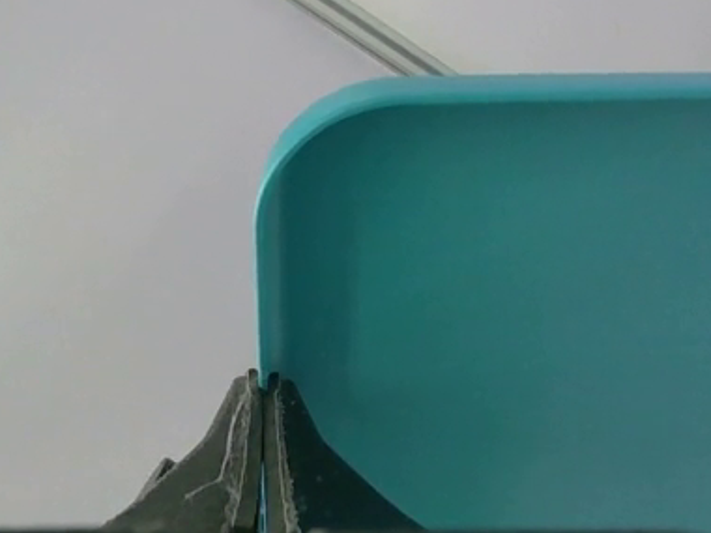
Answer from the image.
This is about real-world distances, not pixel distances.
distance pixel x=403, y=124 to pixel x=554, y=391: 7 cm
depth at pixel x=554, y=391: 17 cm
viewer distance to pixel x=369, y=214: 15 cm
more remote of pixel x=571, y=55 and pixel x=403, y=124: pixel x=571, y=55
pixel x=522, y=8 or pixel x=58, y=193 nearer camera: pixel x=522, y=8
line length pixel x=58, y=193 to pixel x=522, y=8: 52 cm
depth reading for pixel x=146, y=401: 80 cm
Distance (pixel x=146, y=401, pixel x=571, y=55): 56 cm
